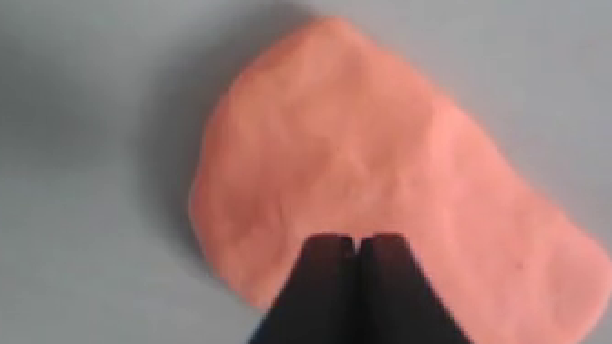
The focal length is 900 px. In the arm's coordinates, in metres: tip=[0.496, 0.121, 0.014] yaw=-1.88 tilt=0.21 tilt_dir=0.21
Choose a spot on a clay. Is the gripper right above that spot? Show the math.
Clay: at (328, 137)
Where the gripper would land: (372, 233)
Offset right in the picture: about -0.007 m
Offset up in the picture: about 0.016 m
Picture right, in the arm's axes = (cos(yaw), sin(yaw)) = (cos(-1.88), sin(-1.88)) = (-0.304, -0.953)
Picture up, in the arm's axes = (-sin(yaw), cos(yaw)) = (0.953, -0.304)
Move = offset right * picture right + offset up * picture up = -0.007 * (-0.304, -0.953) + 0.016 * (0.953, -0.304) = (0.017, 0.002) m
New position = tip + move = (0.496, 0.121) + (0.017, 0.002) = (0.513, 0.123) m
Length of the move = sqrt(0.017^2 + 0.002^2) = 0.017 m
Lined up (within 0.02 m)? 0.017 < 0.02, so yes
